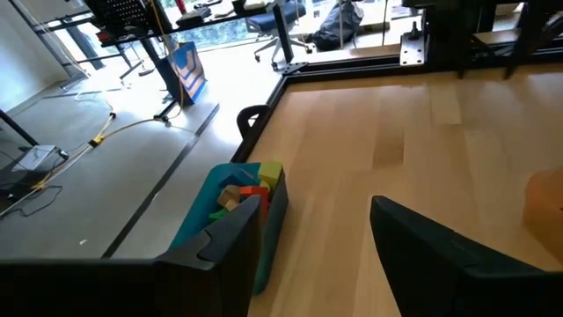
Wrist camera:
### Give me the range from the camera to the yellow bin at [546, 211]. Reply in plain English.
Relative to the camera, the yellow bin at [546, 211] sits at a depth of 12.1 in.

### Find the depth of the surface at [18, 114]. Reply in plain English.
The range from the camera to the surface at [18, 114] is 156.2 in.

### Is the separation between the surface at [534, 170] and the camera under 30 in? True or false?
True.

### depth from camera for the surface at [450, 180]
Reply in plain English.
The distance between the lens and the surface at [450, 180] is 16.2 in.

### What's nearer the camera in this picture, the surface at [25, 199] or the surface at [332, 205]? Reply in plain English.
Of the surface at [25, 199] and the surface at [332, 205], the lower depth value goes to the surface at [332, 205].

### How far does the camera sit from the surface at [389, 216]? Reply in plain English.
Along the camera's viewing axis, the surface at [389, 216] is 3.4 in out.

